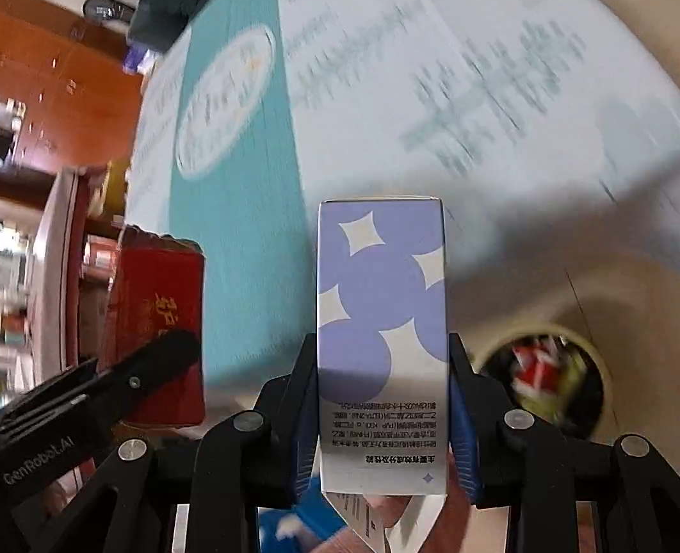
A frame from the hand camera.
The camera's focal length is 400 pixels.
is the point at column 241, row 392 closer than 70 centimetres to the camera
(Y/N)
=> Y
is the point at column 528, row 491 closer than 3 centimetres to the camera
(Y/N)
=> N
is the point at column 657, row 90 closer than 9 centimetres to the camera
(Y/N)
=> N
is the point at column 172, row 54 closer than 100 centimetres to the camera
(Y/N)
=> Y
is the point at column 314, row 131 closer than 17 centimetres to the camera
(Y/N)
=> N
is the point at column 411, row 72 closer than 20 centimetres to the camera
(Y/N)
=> N
